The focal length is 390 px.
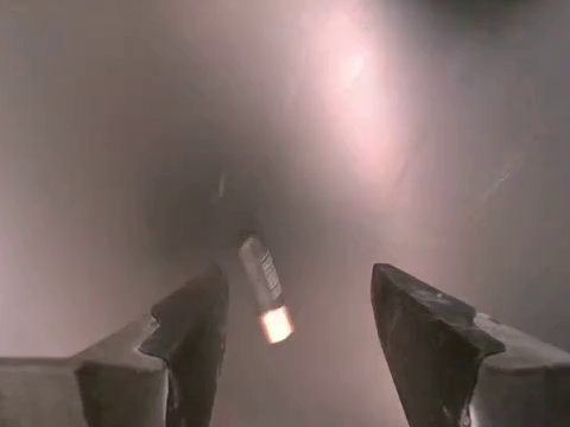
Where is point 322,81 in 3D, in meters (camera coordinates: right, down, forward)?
(0.015, -0.053, 0.158)

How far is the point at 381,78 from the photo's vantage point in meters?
0.160

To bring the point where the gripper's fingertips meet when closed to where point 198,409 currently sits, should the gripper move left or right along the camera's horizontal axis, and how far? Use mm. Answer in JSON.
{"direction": "left", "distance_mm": 21}

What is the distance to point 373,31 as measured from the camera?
0.514ft

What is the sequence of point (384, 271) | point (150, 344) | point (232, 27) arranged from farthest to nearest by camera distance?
point (232, 27) → point (384, 271) → point (150, 344)

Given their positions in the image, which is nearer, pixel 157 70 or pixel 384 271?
pixel 384 271

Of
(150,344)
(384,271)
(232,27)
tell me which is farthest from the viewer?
(232,27)

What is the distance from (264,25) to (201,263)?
10.3 cm

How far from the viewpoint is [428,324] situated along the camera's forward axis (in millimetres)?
77

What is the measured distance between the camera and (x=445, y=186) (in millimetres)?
168

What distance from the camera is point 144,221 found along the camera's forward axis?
0.168 m

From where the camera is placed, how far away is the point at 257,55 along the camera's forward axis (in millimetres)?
154

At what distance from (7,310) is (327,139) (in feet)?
0.576

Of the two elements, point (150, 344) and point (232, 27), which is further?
point (232, 27)

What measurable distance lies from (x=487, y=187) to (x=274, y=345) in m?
0.116

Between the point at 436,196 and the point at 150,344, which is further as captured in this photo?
the point at 436,196

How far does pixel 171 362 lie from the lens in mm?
62

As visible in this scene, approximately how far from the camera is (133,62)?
0.507ft

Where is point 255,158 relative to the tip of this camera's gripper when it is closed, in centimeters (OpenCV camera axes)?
(-1.6, -4.2, 5.1)

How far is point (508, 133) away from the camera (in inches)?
6.57

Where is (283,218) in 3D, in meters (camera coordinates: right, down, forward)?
(-0.001, 0.002, 0.166)

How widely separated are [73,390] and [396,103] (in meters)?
0.155

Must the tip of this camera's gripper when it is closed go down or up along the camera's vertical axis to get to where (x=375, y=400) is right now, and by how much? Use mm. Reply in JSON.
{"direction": "down", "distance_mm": 68}

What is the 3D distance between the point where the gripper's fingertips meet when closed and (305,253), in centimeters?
5.9

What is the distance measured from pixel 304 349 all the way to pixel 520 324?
9.9 cm

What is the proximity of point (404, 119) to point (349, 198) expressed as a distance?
0.039m

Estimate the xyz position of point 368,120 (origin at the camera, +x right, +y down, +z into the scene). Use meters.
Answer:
(0.034, -0.038, 0.162)
